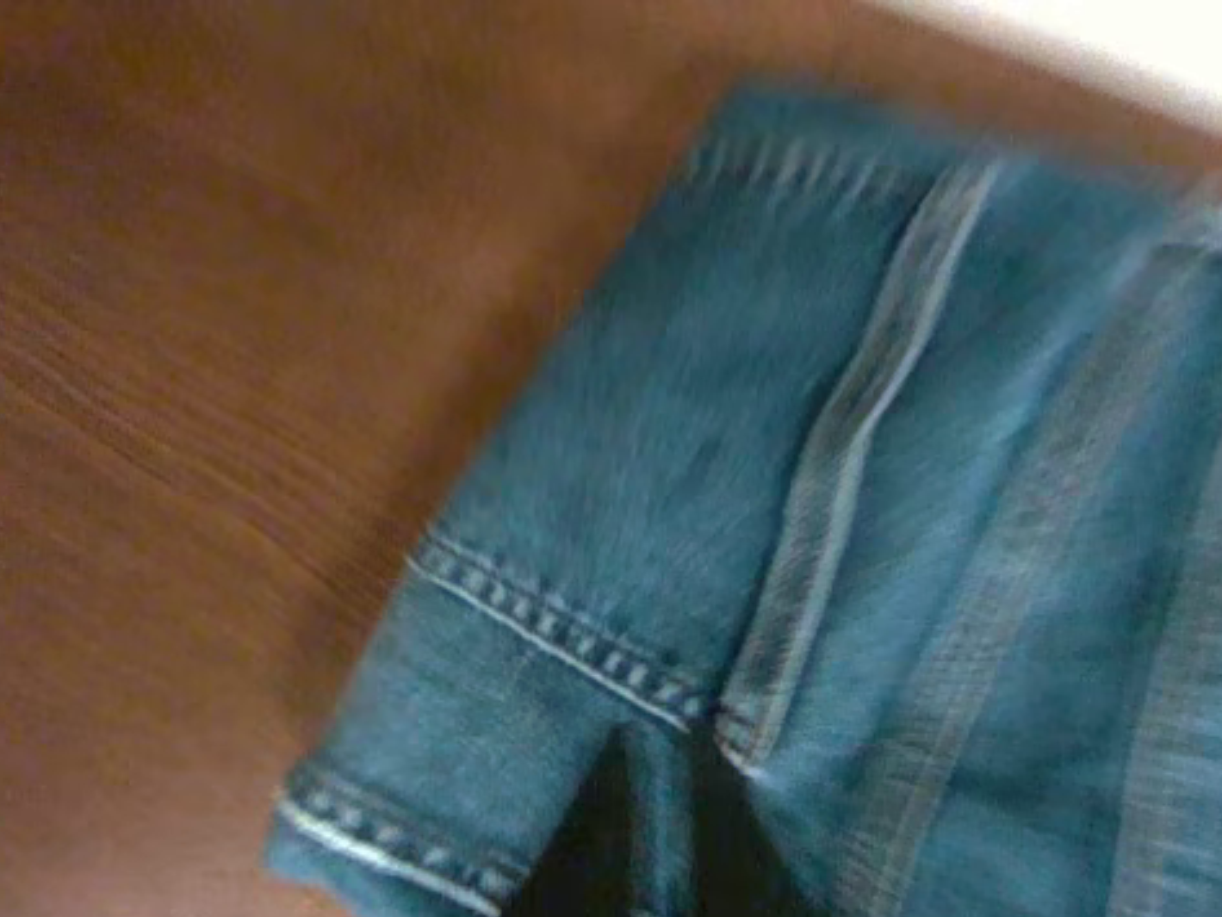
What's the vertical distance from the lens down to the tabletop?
248 mm
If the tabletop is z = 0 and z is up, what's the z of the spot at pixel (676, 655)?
43 mm
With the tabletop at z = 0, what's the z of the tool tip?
148 mm
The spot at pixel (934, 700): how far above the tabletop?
50 mm
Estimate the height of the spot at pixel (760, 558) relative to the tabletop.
47 mm
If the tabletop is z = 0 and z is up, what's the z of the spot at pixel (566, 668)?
39 mm
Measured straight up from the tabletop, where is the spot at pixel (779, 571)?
48 mm
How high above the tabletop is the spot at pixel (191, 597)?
0 mm
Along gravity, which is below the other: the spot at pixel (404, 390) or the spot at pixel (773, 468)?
the spot at pixel (404, 390)
